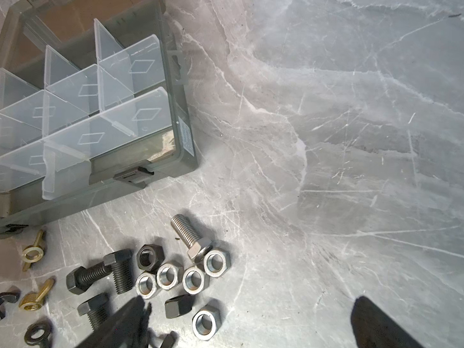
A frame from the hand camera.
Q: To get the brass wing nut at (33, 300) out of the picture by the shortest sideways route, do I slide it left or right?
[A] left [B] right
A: [A] left
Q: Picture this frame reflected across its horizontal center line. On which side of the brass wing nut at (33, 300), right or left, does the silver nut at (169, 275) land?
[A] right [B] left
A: [A] right
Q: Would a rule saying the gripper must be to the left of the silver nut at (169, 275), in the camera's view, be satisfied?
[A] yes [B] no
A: [B] no
